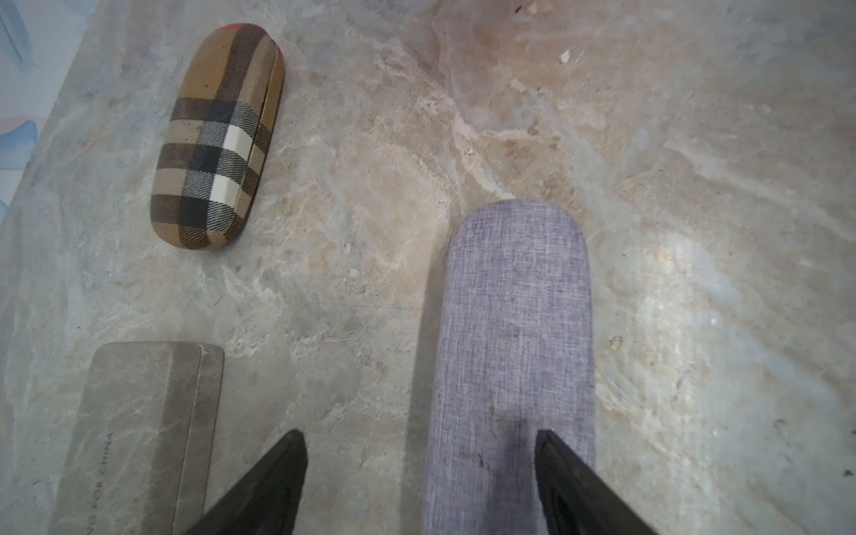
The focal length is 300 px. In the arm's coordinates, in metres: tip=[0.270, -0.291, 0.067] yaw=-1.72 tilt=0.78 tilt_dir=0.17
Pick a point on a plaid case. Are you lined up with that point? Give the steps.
Plaid case: at (224, 112)
Going straight down, the gripper lands at: (438, 428)
Gap right in the picture ≈ -0.140 m
Gap up in the picture ≈ 0.169 m
Picture right, in the arm's axes = (cos(yaw), sin(yaw)) = (cos(-1.72), sin(-1.72)) = (-0.149, -0.989)
Picture up, in the arm's axes = (-sin(yaw), cos(yaw)) = (0.989, -0.149)
Move = gap right × picture right + gap up × picture up = -0.140 × (-0.149, -0.989) + 0.169 × (0.989, -0.149) = (0.188, 0.113) m
New position = tip + move = (0.270, -0.291) + (0.188, 0.113) = (0.458, -0.178) m
Length of the move = √(0.188² + 0.113²) = 0.219 m
Lined up (within 0.02 m)? 0.219 ≥ 0.02, so no
